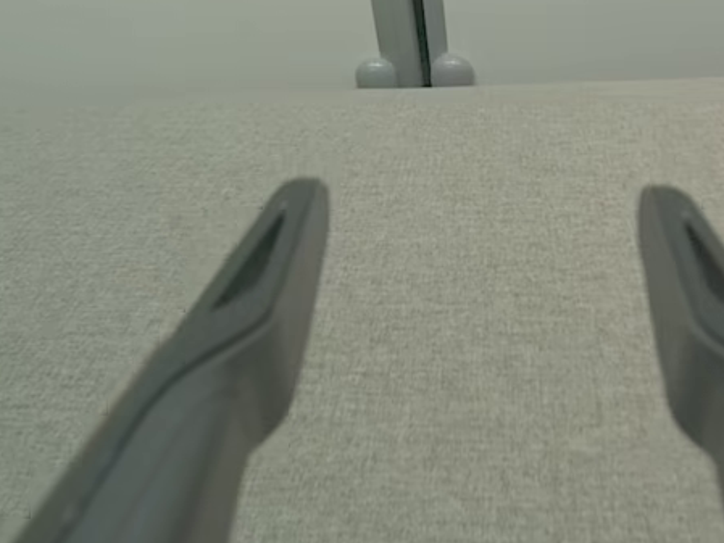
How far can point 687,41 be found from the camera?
2.088ft

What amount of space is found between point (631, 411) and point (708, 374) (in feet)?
0.54

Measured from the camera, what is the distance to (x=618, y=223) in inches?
11.75

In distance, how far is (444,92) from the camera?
41.7 cm

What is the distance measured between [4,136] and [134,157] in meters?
0.10

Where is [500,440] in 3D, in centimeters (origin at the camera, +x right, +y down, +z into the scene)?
(4.1, 4.9, 23.5)

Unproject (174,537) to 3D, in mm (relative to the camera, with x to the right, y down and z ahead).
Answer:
(-15, 21, 70)

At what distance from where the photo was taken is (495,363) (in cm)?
25.5

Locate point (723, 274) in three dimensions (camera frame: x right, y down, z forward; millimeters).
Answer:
(41, 1, 85)

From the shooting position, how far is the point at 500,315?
270mm

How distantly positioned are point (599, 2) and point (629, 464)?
20.38 inches

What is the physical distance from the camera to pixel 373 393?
255 mm

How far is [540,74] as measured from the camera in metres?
0.69

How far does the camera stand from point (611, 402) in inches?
9.32

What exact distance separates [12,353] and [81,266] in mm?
45

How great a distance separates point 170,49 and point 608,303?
0.60 metres

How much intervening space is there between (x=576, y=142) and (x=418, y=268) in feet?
0.37

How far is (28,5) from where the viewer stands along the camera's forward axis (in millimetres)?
760
